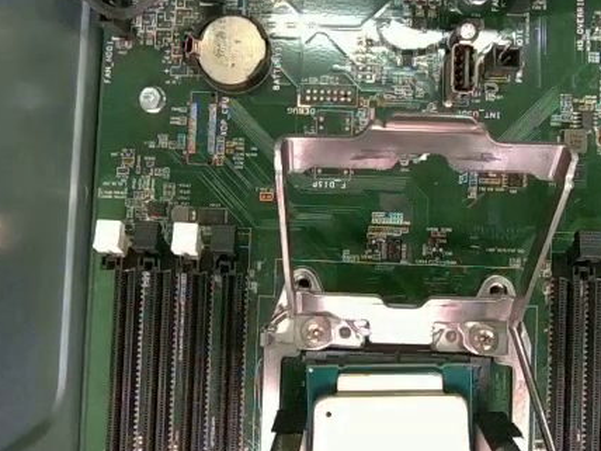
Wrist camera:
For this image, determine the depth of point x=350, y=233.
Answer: about 6.3 in
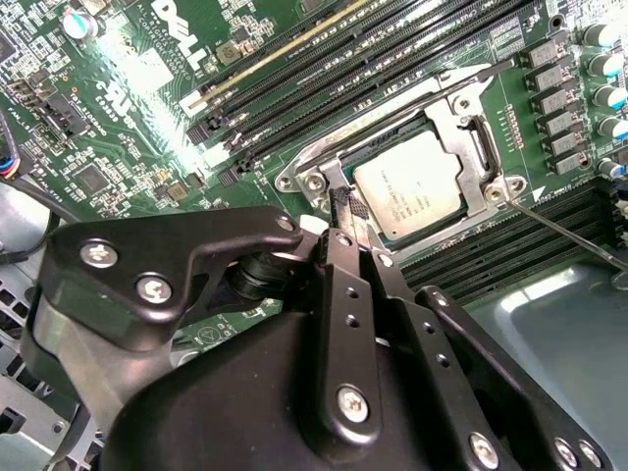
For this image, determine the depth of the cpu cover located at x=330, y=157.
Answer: about 6.5 in
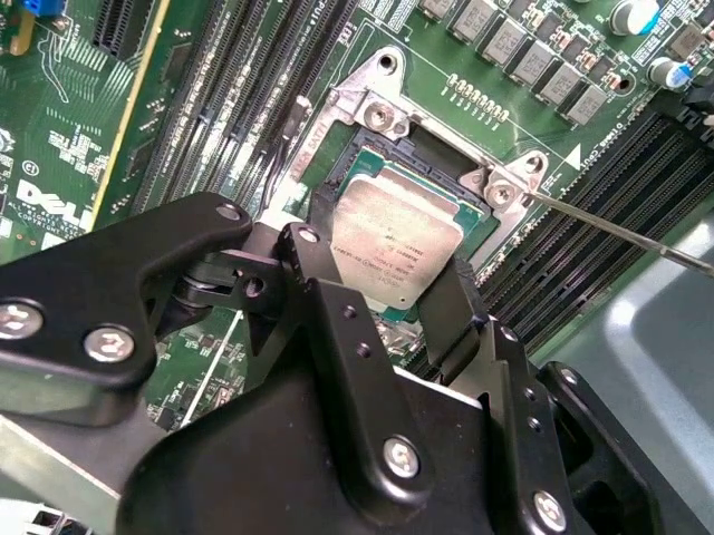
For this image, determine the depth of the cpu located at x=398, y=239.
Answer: about 5.8 in
